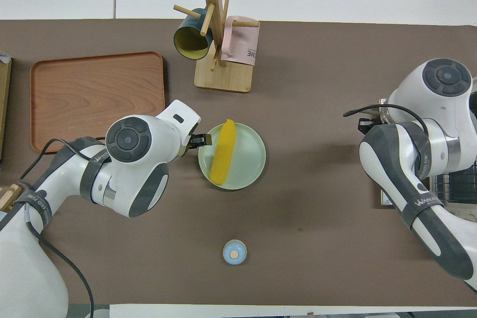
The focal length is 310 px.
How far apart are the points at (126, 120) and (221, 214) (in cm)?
44.7
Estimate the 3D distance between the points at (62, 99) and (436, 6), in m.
1.107
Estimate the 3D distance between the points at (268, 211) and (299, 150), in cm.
18.9
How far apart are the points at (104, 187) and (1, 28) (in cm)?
75.1
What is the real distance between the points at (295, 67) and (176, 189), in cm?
48.3
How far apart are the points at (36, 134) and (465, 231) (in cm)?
98.6
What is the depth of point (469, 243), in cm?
37.0
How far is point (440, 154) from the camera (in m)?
0.468
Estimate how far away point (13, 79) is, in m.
0.877
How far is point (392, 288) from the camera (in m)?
0.819
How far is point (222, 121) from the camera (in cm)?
86.2
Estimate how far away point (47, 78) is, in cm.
87.5
